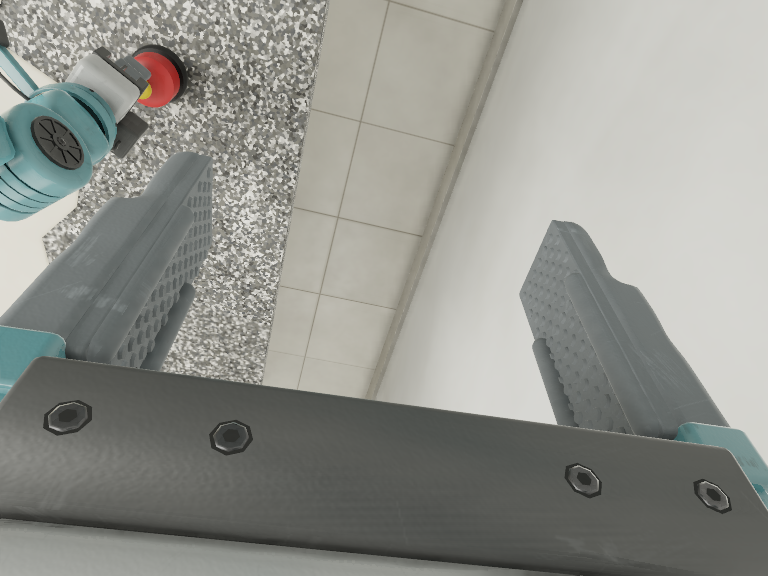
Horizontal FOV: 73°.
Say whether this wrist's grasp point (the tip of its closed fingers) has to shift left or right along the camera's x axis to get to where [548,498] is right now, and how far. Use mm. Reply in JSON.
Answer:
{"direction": "right", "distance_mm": 21}

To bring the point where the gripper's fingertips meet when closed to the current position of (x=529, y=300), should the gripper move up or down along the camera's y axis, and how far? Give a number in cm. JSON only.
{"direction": "down", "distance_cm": 2.0}

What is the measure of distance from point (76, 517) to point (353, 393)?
2034mm

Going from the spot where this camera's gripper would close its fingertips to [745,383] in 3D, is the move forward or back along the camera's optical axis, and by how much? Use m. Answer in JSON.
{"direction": "forward", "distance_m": 0.248}

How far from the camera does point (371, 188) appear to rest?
1.524m

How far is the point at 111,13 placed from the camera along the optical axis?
58.8cm

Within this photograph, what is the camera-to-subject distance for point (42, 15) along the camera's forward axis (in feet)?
1.931

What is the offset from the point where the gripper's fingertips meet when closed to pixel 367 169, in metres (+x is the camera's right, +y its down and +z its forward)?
(-0.046, -0.321, 1.336)

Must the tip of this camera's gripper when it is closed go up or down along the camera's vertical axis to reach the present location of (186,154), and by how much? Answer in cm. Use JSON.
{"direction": "up", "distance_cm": 1.8}

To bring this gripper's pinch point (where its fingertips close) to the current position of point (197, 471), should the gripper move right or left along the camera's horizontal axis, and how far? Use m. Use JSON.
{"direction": "left", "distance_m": 0.019}

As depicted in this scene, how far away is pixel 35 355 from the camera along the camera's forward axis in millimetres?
74

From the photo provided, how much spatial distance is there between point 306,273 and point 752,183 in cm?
138.8

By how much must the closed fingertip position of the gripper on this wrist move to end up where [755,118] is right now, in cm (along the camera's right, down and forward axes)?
(31.7, -12.7, 29.2)

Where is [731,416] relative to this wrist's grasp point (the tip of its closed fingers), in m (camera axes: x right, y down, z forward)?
(0.272, 0.117, 0.255)

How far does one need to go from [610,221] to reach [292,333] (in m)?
1.387

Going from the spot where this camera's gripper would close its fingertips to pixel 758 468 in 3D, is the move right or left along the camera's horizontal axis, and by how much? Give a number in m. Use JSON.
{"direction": "right", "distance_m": 0.062}

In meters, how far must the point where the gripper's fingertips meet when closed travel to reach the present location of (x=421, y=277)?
1.429

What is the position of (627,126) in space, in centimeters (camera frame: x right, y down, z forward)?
(29.6, -19.6, 63.6)

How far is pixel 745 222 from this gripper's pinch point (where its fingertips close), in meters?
0.412

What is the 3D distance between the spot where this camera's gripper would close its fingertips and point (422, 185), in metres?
1.399
